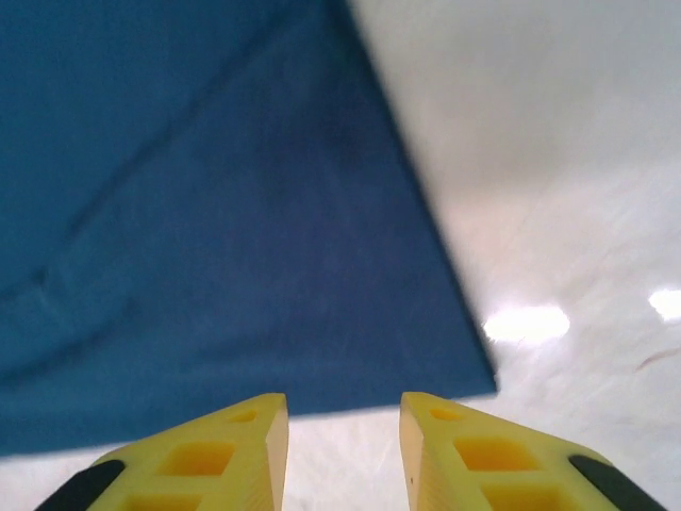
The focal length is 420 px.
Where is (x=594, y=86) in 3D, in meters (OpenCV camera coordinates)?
(0.065, -0.043, 0.104)

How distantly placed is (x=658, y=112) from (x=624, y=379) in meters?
0.081

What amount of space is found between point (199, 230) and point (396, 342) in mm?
85

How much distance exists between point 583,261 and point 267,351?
0.392 ft

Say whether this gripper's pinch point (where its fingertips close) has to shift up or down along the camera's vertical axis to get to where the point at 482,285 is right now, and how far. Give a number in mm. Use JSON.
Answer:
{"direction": "up", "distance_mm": 26}

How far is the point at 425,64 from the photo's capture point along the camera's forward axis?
0.114 m

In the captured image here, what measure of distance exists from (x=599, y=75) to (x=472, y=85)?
30 millimetres

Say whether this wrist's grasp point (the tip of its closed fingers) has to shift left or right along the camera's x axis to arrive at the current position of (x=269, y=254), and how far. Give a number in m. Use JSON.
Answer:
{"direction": "left", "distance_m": 0.026}

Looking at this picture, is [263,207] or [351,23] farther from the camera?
[263,207]

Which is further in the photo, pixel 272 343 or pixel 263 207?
pixel 272 343

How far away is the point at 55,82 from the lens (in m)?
0.152

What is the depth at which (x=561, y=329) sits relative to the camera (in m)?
0.132

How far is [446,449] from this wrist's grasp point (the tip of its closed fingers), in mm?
32

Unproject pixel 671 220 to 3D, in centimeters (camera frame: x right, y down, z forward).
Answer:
(9.0, -1.0, 11.1)

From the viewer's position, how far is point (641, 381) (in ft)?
0.428

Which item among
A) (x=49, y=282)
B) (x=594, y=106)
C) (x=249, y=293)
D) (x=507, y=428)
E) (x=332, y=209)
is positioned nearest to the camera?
(x=507, y=428)

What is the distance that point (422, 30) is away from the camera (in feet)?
0.363

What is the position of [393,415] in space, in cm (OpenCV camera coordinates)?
(2.3, 6.3, 16.7)

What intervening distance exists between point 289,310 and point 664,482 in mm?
143

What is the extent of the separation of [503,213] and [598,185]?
0.082 feet

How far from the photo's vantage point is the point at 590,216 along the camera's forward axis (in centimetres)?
11.6

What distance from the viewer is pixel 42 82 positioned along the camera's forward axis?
0.506 feet

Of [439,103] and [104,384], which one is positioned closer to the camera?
[439,103]

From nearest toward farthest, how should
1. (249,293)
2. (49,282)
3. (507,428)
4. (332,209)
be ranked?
(507,428) → (332,209) → (249,293) → (49,282)

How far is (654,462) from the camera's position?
5.52 inches

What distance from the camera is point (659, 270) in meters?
0.117

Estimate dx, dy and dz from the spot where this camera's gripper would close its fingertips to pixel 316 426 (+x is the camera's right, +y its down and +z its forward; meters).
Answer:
(-0.010, 0.039, 0.090)
